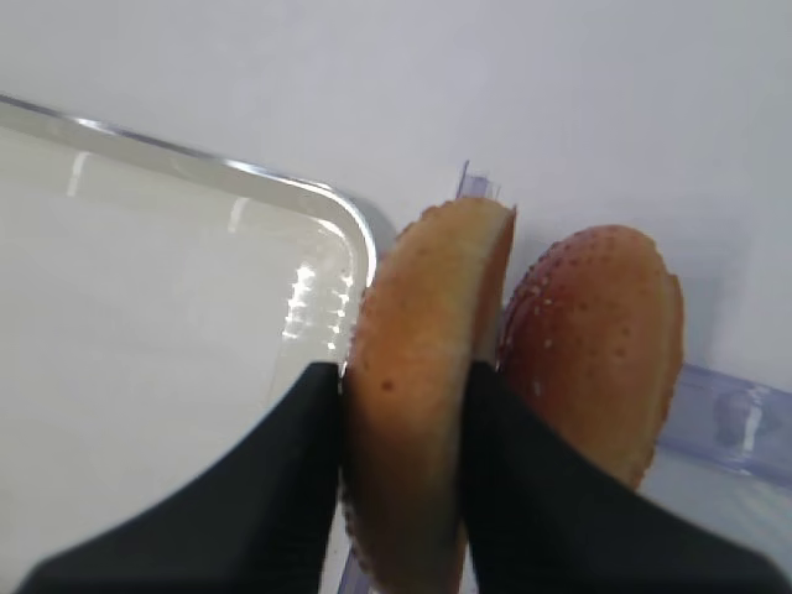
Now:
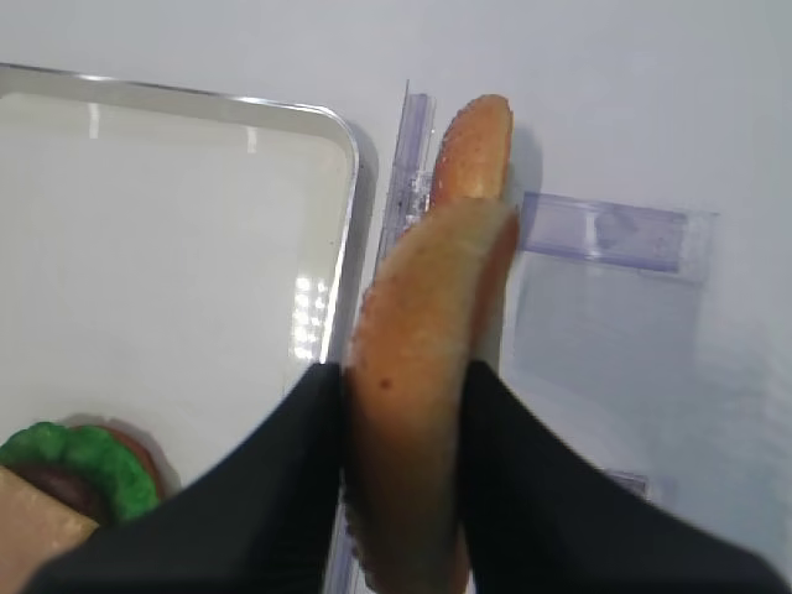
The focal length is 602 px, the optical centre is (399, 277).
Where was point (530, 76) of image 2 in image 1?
[654, 168]
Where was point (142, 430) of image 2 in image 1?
out of view
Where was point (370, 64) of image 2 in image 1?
[412, 118]
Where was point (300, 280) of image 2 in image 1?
hidden
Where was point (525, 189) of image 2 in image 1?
hidden
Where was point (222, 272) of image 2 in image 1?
[152, 402]
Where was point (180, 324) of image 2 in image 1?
[80, 472]
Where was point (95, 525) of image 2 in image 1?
out of view
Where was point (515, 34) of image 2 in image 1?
[639, 100]
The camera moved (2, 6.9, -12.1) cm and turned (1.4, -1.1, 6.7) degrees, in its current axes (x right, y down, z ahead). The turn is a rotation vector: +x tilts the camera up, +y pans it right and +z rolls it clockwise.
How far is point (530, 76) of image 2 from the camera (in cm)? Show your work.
In image 1: (654, 168)
Lens distortion: small
Corrected for the turn = (654, 168) rotated by (-1.4, 1.1, -6.7) degrees = (653, 153)
Shift in x = 653 - 530 = 123 px
Pixels from centre = 653 - 399 = 254 px
Depth = (focal length × move right - pixels from centre × move ahead) / shift = (602 × 2 - 254 × (-12.1)) / 123 = (1204 - (-3073.4)) / 123 = 4277.4 / 123 = 34.8 cm
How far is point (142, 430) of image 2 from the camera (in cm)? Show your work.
In image 1: out of view, so can't triangulate
Depth ≈ 36.5 cm
